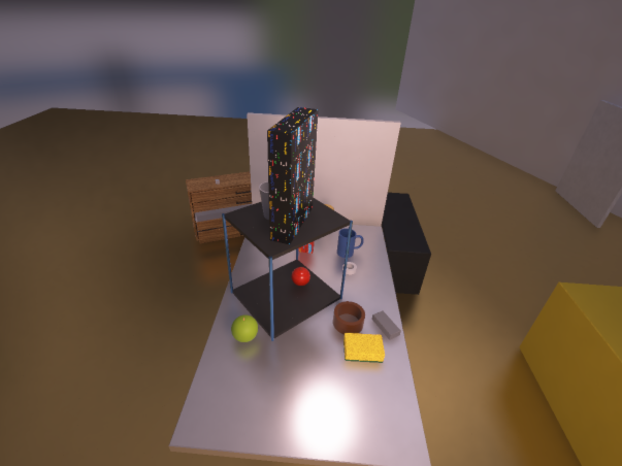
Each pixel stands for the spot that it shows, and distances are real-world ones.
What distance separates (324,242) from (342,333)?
47.7cm

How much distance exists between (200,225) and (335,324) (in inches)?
67.49

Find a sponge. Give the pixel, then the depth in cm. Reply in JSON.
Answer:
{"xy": [363, 347], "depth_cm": 100.4}

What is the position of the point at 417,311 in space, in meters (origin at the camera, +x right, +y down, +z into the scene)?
(0.679, 0.504, 2.237)

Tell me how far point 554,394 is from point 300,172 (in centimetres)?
176.9

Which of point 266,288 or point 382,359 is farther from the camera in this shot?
point 266,288

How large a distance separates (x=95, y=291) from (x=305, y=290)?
1739mm

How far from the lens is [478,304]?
2.32 m

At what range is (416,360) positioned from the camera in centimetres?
194.1

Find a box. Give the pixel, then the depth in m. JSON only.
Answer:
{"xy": [291, 172], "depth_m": 0.798}

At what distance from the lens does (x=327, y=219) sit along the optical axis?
102.9 cm

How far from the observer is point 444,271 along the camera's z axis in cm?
257.6

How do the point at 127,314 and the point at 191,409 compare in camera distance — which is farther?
the point at 127,314

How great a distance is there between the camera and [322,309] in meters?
1.16

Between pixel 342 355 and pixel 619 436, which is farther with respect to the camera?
pixel 619 436

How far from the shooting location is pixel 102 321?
2.05 meters

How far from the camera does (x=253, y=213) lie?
3.390 ft

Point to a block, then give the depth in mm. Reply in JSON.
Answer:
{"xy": [386, 325], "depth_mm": 1093}

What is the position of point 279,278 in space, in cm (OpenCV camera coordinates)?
(-11.7, 16.6, 125.9)

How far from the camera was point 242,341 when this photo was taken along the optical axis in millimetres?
1015
